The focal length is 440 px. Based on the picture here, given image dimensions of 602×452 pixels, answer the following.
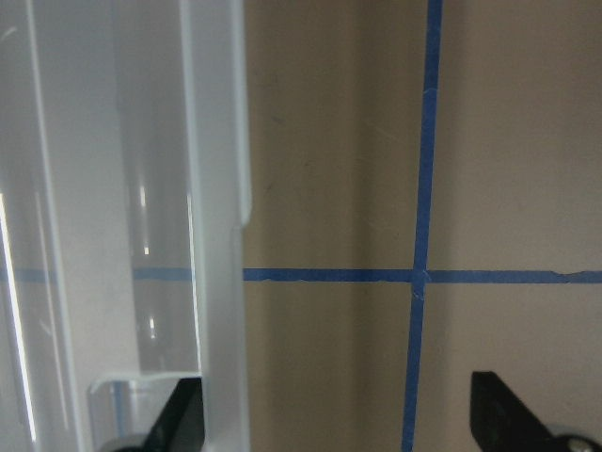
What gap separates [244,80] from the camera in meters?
0.302

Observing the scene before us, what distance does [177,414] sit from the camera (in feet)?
0.394

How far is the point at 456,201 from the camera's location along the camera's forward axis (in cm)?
32.0

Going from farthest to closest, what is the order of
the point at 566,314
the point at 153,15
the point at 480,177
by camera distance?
1. the point at 566,314
2. the point at 480,177
3. the point at 153,15

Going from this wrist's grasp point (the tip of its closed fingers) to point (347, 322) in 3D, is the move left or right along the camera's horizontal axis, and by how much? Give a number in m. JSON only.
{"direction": "right", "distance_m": 0.023}

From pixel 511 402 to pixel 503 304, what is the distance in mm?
236

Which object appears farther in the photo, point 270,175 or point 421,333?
point 421,333

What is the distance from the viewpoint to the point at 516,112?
1.012 feet

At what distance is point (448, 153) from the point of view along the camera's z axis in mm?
313

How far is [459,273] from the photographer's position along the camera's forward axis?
331mm

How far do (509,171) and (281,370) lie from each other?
228mm

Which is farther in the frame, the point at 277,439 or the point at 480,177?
the point at 277,439

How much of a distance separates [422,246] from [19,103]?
0.304 m

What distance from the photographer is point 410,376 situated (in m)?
0.347

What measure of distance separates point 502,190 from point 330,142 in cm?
13.1

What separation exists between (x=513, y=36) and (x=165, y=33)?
23.7 cm

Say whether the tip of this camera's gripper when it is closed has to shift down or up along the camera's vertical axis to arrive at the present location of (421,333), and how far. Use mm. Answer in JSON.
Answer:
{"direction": "down", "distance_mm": 26}

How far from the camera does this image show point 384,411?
1.159ft

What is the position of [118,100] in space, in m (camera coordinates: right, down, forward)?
(-0.128, -0.087, 0.303)

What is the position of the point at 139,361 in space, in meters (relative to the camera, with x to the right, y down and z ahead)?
(-0.127, 0.105, 0.339)

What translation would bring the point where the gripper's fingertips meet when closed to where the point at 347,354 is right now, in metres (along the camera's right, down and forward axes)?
(0.023, 0.043, 0.183)

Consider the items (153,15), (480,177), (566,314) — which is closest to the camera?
(153,15)

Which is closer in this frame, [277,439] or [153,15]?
[153,15]

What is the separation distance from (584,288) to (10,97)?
1.448ft

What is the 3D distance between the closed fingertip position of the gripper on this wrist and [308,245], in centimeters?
17.1

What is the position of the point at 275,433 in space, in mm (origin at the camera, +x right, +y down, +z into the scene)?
(-23, 169, 356)

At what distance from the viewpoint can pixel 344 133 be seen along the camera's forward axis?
1.017 ft
